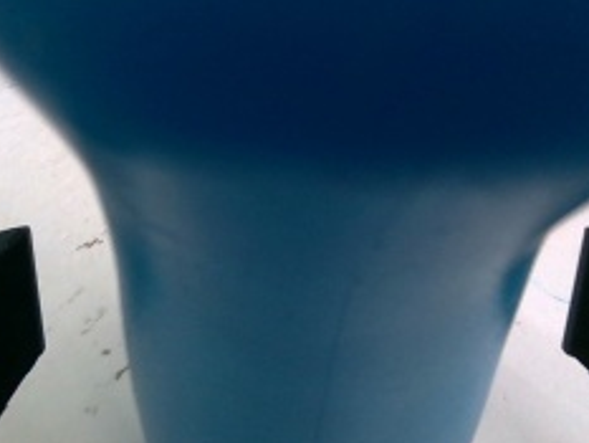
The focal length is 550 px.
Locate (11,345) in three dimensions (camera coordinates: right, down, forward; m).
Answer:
(-0.043, 0.019, 0.081)

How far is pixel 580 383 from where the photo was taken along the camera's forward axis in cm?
16.6

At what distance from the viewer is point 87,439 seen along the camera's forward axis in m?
0.148

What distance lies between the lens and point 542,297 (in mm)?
186

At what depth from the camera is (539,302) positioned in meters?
0.185

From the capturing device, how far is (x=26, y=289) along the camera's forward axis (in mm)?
86

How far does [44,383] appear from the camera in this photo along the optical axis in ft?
0.517

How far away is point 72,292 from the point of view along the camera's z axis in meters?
0.180

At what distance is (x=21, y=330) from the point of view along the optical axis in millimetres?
84

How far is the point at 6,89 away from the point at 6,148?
46 millimetres

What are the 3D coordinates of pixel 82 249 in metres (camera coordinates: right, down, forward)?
(-0.076, 0.010, 0.192)

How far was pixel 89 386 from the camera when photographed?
158 millimetres

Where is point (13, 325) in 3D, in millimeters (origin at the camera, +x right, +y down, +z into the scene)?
(-43, 16, 82)
